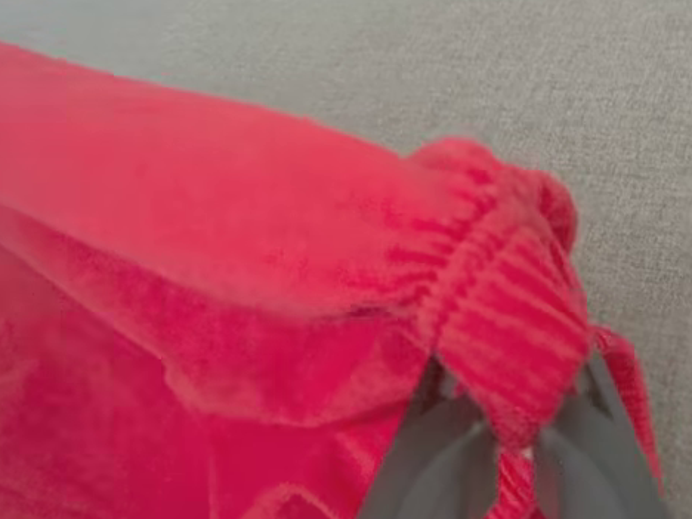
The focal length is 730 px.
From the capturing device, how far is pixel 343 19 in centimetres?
32.9

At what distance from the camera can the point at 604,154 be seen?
21.7 centimetres

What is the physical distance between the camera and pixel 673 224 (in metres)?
0.192

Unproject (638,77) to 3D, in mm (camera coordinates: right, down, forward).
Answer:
(96, -61, 228)

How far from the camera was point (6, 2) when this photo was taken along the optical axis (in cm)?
55.7

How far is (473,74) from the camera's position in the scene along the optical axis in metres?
0.267

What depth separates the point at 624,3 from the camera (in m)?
0.254

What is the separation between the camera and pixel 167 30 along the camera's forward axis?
15.64 inches

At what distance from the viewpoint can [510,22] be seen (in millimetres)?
276

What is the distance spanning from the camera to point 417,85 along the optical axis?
27.8cm
